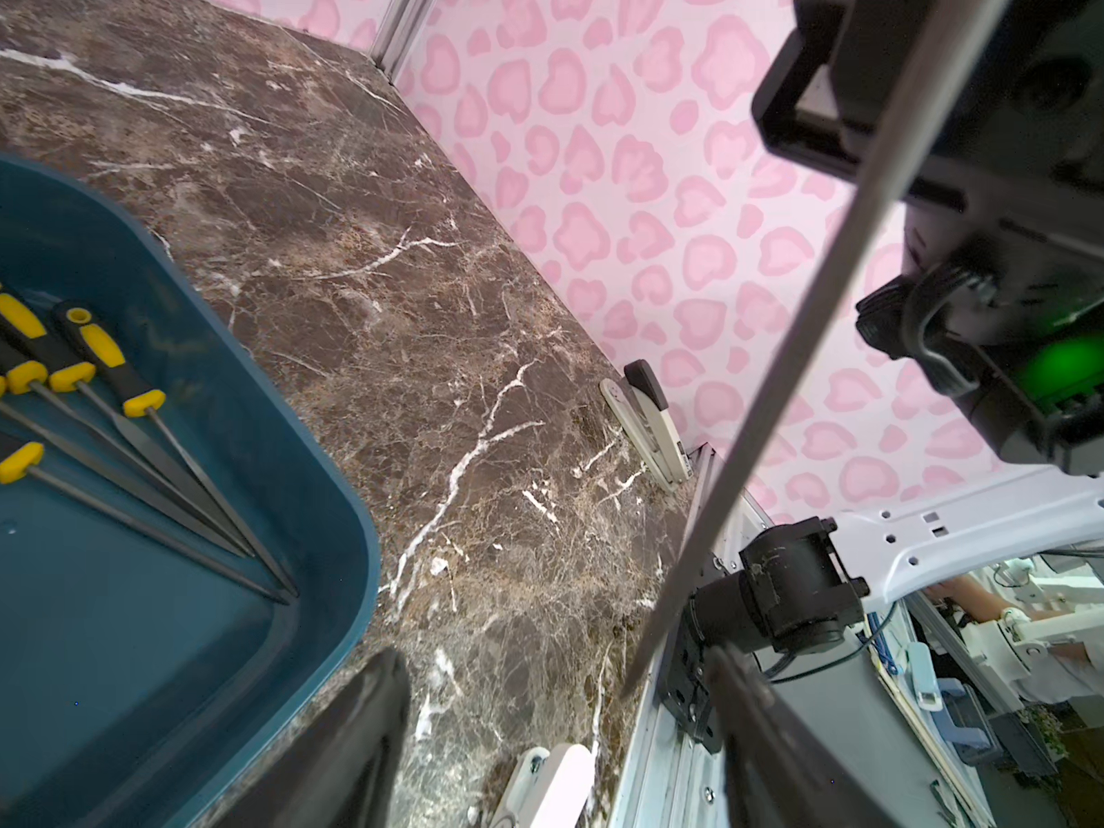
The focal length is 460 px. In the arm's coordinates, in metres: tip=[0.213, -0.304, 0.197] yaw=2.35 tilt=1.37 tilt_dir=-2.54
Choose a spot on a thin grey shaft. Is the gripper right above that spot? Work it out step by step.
Thin grey shaft: pixel (58, 484)
Going straight down, the gripper lands at: (259, 815)
Gap right in the picture ≈ -0.126 m
Gap up in the picture ≈ 0.090 m
Picture right, in the arm's axes = (cos(yaw), sin(yaw)) = (cos(2.35), sin(2.35)) = (-0.703, 0.711)
Picture up, in the arm's axes = (-sin(yaw), cos(yaw)) = (-0.711, -0.703)
Move = gap right · picture right + gap up · picture up = -0.126 · (-0.703, 0.711) + 0.090 · (-0.711, -0.703) = (0.025, -0.153) m
Target = tip + move = (0.213, -0.304) + (0.025, -0.153) = (0.238, -0.457) m
Length of the move = √(0.025² + (-0.153)²) = 0.155 m
Lined up (within 0.02 m)? 0.155 ≥ 0.02, so no
